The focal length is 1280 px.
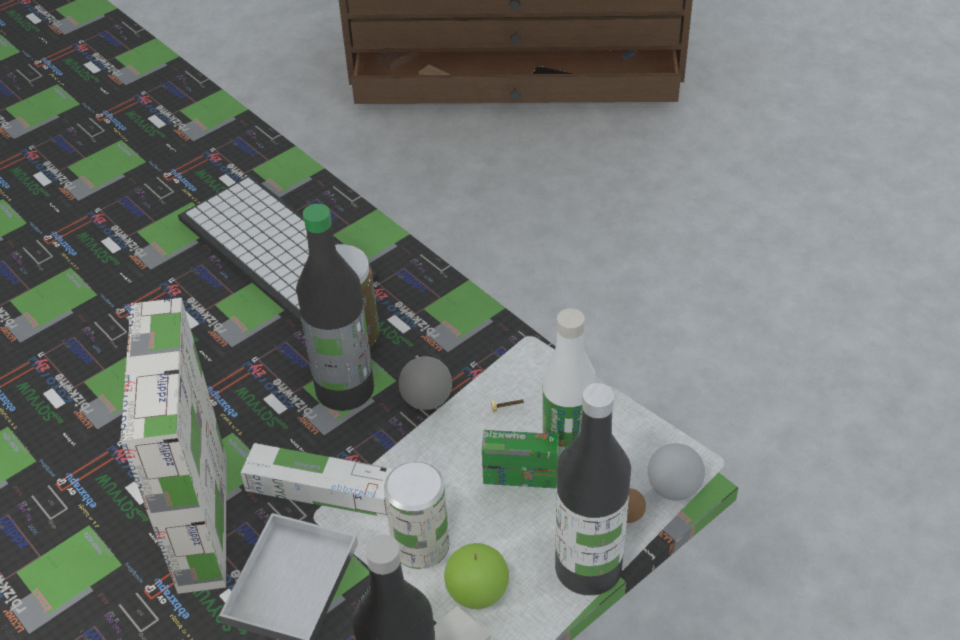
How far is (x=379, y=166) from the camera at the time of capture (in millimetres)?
3145

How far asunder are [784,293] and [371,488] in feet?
5.106

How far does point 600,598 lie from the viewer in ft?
4.678

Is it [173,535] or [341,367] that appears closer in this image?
[173,535]

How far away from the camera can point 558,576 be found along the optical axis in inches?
56.74

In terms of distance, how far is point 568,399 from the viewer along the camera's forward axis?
1.457 m

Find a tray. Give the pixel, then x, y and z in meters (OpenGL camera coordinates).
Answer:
[289, 579], at (-0.215, -0.293, -1.450)

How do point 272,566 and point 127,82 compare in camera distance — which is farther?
point 127,82

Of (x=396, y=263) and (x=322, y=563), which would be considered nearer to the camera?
(x=322, y=563)

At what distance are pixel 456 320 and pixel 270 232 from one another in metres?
0.314

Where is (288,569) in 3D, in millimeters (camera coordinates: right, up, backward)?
(-218, -284, -1460)

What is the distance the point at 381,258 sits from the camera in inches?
71.39

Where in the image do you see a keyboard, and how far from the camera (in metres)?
[256, 238], 1.825 metres

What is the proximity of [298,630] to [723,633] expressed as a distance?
1.063 meters

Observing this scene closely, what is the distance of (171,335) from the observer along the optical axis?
4.388 feet

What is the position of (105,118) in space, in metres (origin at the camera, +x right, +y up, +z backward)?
(-0.600, 0.323, -2.056)

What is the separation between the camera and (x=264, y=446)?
1.538 metres

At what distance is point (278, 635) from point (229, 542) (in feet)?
0.484

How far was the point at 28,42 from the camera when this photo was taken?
2.211 metres
